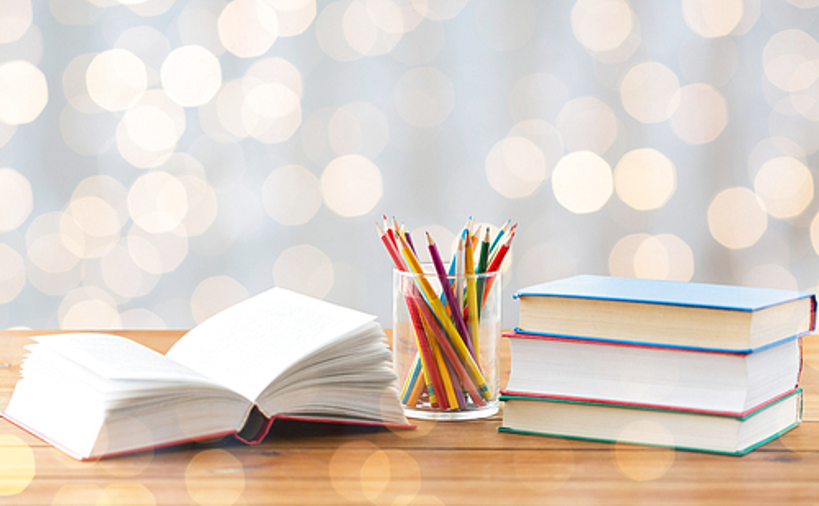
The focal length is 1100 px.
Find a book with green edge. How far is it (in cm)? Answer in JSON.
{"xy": [652, 424], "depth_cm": 85.5}
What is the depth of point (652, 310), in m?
0.850
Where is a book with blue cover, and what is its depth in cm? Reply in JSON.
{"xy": [665, 311], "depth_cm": 84.6}
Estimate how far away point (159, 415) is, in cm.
83.7
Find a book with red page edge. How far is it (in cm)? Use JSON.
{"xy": [662, 347], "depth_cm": 84.6}
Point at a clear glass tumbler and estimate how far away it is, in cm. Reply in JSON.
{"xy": [447, 344], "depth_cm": 91.4}
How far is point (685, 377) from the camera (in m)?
0.845
